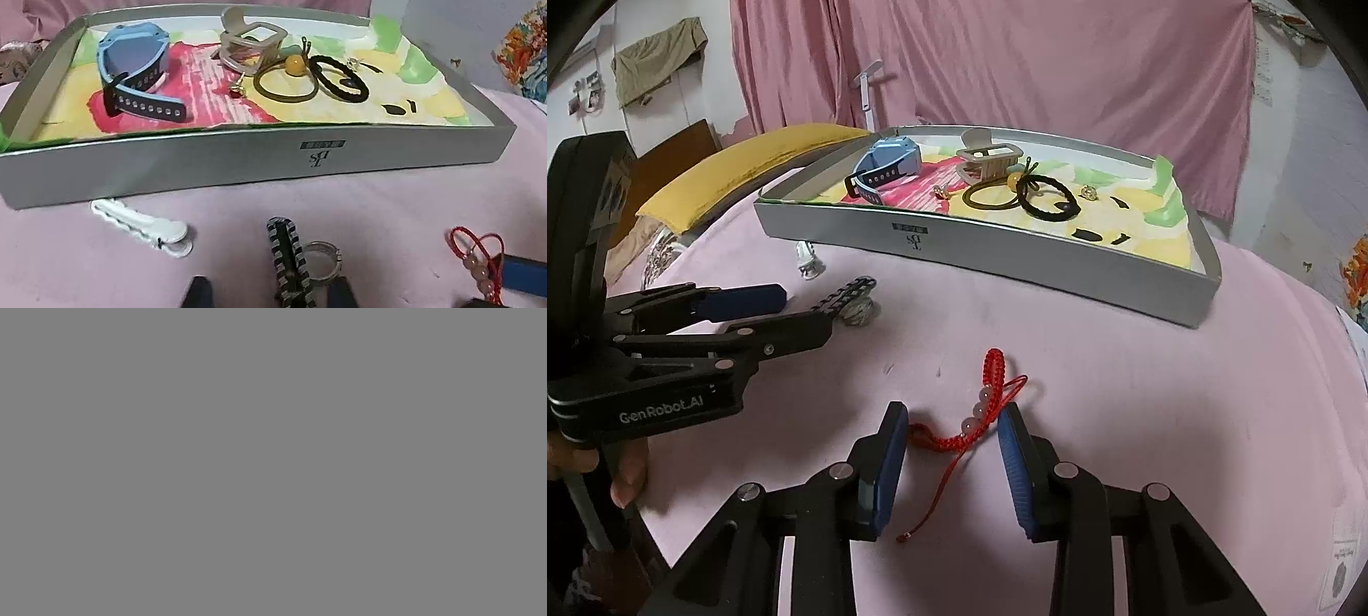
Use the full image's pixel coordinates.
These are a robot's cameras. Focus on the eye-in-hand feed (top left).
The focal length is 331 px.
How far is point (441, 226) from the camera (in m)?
0.17
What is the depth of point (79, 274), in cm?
12.3
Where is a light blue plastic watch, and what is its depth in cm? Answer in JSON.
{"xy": [132, 59], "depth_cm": 21.7}
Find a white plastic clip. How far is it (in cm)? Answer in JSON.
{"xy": [140, 227], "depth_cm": 13.9}
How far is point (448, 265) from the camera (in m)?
0.15
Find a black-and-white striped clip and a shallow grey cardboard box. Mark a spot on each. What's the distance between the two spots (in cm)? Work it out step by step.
Black-and-white striped clip: pixel (290, 275), depth ≈ 13.4 cm
Shallow grey cardboard box: pixel (242, 171), depth ≈ 16.0 cm
Offset across the image ≈ 5.0 cm
Depth offset = 16.0 - 13.4 = 2.6 cm
Total distance = √(offset across the image² + depth offset²) = √(5.0² + 2.6²) = 5.6 cm
